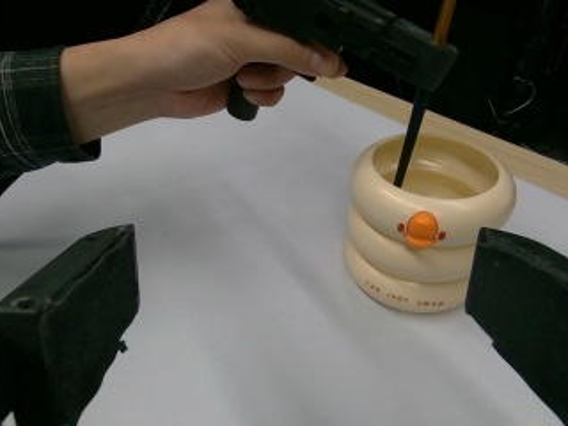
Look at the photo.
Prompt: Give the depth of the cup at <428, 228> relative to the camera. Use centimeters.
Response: 22.3 centimeters.

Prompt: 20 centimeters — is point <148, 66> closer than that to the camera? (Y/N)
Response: N.

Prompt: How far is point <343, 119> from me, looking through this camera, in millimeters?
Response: 520 millimeters.

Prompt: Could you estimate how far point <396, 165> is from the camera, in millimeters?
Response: 294 millimeters.

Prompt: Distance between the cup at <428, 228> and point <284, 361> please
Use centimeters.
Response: 12.7 centimeters.

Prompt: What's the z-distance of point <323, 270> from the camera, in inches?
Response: 12.6 inches.

